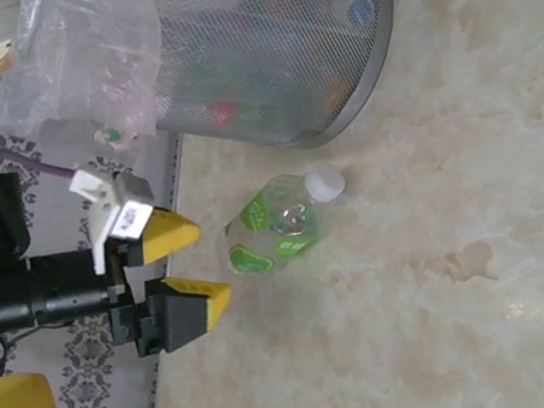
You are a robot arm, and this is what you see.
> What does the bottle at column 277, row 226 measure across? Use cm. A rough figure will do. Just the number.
7
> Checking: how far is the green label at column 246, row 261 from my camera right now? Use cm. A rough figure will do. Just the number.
53
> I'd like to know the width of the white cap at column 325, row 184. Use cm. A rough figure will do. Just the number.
3
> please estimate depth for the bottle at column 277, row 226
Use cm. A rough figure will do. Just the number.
50
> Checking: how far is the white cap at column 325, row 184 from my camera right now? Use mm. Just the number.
468
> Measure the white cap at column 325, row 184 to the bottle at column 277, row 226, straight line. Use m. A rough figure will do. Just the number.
0.06
